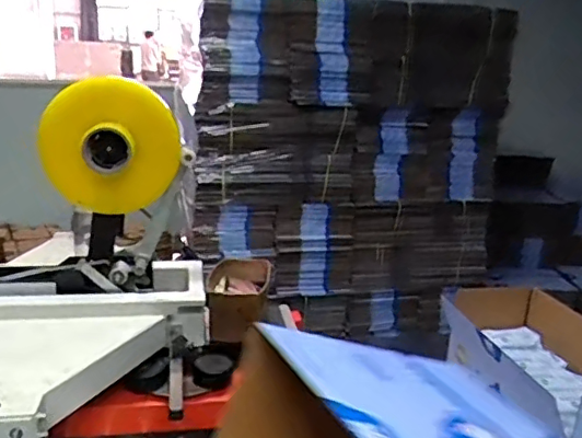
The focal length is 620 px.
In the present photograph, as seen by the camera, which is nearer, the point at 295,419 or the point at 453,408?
the point at 453,408

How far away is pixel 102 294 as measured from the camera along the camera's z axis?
1.287m

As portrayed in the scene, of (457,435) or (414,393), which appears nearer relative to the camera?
(457,435)

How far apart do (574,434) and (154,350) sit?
2.638 feet

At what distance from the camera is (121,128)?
1.294 metres

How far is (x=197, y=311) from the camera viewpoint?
1357 mm

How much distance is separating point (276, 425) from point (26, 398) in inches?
15.97

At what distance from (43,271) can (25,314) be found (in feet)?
0.325

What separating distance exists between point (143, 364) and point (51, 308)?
0.218 metres

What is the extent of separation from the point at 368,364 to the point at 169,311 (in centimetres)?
72.3

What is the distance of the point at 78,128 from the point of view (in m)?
1.280

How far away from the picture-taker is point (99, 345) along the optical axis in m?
1.176

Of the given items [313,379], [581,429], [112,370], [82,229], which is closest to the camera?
[313,379]

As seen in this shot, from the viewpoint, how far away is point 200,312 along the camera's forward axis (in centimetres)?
136.0

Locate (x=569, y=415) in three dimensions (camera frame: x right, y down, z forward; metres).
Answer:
(0.536, 0.378, 1.188)

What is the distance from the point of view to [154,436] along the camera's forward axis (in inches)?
49.14

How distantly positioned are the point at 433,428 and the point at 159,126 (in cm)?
92.5

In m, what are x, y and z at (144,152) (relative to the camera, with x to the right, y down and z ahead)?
(-0.315, -0.143, 1.331)

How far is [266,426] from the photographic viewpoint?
2.421 feet

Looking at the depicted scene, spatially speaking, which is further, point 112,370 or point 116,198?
point 116,198

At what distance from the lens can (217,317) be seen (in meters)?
1.357

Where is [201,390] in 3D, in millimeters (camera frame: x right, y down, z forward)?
(-181, 347, 1253)

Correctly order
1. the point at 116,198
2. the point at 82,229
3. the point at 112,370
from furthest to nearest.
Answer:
the point at 82,229, the point at 116,198, the point at 112,370
